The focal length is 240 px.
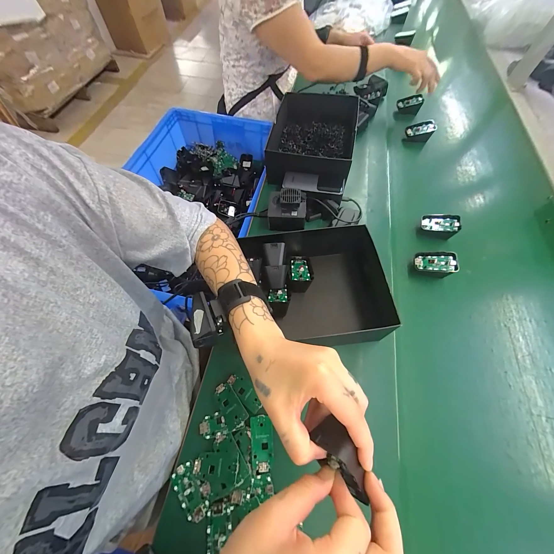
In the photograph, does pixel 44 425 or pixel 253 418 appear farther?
pixel 253 418

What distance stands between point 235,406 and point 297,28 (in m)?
0.841

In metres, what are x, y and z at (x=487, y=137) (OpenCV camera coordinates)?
(0.850, -0.562, 0.950)

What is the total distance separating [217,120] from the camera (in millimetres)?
778

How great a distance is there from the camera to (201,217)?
1.033 feet

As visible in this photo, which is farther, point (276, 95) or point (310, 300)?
point (276, 95)

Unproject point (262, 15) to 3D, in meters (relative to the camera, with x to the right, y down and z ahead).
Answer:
(-0.036, -0.665, 0.599)

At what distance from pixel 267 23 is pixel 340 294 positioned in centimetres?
71.0

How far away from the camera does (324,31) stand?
0.889m

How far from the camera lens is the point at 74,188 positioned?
19.2 centimetres

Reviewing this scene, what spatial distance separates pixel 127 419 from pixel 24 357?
117 mm

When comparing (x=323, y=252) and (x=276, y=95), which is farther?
(x=276, y=95)

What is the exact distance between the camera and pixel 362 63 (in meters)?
0.619

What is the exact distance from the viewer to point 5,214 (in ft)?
0.508

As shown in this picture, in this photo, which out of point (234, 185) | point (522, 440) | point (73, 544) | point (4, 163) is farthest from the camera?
point (234, 185)

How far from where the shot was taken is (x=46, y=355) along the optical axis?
157 millimetres

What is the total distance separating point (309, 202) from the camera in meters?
0.505

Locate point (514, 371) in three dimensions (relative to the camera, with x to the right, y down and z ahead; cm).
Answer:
(38.8, 15.4, 38.5)

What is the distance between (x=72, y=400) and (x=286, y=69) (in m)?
0.999

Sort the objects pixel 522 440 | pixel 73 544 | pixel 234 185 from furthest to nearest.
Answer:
pixel 234 185, pixel 522 440, pixel 73 544

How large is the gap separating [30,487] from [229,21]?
0.973 metres

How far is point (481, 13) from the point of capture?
1092 millimetres

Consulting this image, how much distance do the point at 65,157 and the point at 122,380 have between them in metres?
0.196
